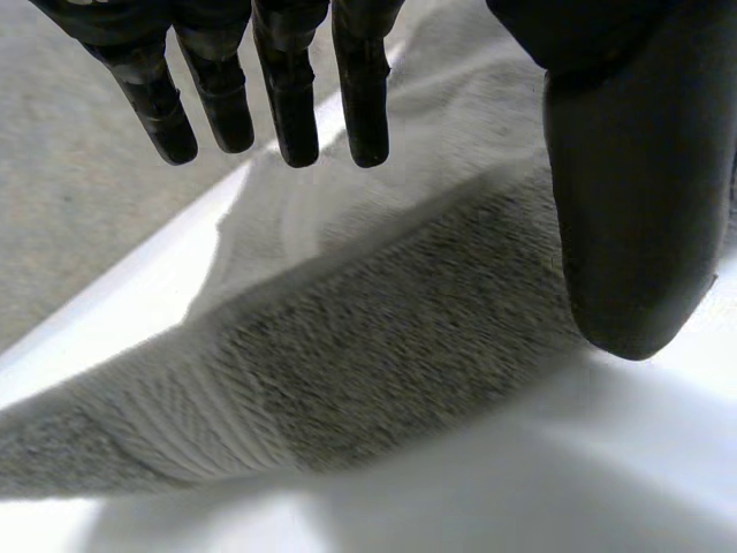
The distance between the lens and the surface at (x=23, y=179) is 0.55 m.
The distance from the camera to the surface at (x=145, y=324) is 0.35 m.
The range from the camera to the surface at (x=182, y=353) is 0.11 m.
